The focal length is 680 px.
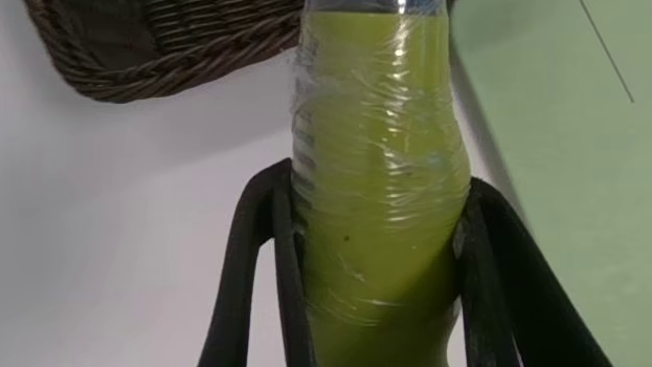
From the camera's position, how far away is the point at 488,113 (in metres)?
0.410

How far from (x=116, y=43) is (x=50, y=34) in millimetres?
46

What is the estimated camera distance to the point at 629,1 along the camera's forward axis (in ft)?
1.374

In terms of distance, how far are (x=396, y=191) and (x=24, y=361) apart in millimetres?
365

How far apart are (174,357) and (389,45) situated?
12.97 inches

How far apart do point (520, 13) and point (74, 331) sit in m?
0.334

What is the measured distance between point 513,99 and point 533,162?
40 mm

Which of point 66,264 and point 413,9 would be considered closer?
point 413,9

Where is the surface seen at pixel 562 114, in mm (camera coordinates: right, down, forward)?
(142, -41, 407)

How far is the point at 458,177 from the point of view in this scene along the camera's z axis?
11.3 centimetres

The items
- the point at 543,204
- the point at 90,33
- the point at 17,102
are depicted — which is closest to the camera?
the point at 90,33

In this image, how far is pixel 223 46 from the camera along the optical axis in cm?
31.5

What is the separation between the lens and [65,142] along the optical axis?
42.6 centimetres

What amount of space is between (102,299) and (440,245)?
33.5cm

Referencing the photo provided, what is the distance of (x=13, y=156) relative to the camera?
42.7cm

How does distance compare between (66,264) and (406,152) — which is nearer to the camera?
(406,152)

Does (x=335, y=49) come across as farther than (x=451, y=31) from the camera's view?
No

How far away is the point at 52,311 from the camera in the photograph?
40.6 centimetres

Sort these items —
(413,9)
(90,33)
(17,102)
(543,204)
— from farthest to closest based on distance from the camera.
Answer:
(17,102) > (543,204) > (90,33) > (413,9)

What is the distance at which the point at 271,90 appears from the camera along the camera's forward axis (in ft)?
1.389

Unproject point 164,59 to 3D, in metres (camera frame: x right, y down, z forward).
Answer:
(-0.074, -0.057, 0.314)

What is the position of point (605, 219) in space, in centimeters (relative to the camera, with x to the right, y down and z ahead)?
(16.3, 2.1, 39.2)

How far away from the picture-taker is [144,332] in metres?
0.399
